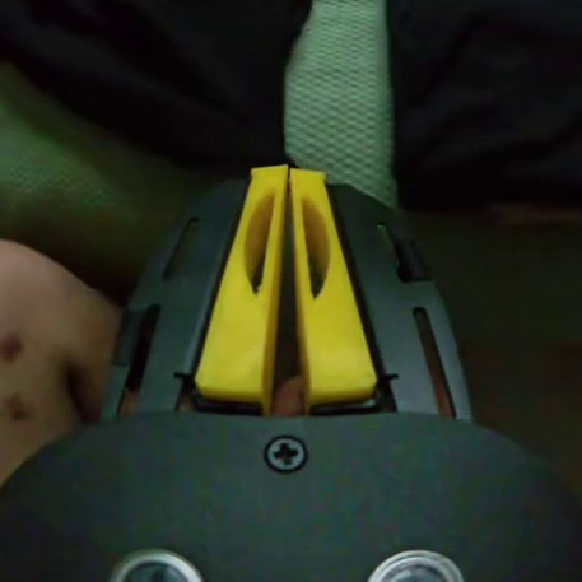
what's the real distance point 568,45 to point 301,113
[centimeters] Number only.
23.3
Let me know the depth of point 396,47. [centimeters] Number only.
22.4
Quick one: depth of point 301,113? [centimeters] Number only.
25.9
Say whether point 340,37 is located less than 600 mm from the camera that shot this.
yes
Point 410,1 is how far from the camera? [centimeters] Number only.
22.0
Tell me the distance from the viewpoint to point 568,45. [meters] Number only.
0.181
